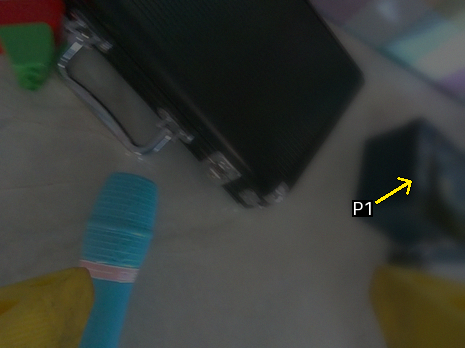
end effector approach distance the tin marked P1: 20.2 centimetres.
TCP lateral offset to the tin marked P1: Right by 19.7 centimetres.
